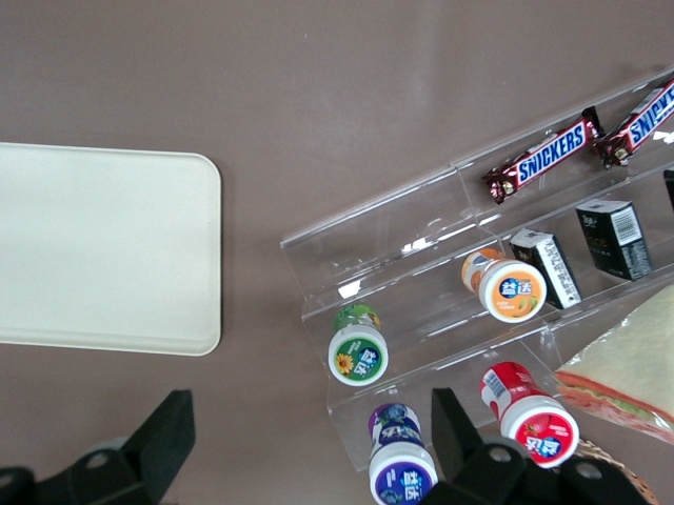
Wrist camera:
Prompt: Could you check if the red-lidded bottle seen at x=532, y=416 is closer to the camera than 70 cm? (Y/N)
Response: Y.

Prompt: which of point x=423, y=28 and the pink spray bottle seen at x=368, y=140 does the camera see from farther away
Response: I'd need a view that shows the pink spray bottle, and this one doesn't.

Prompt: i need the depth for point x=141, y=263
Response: 53.0 cm.

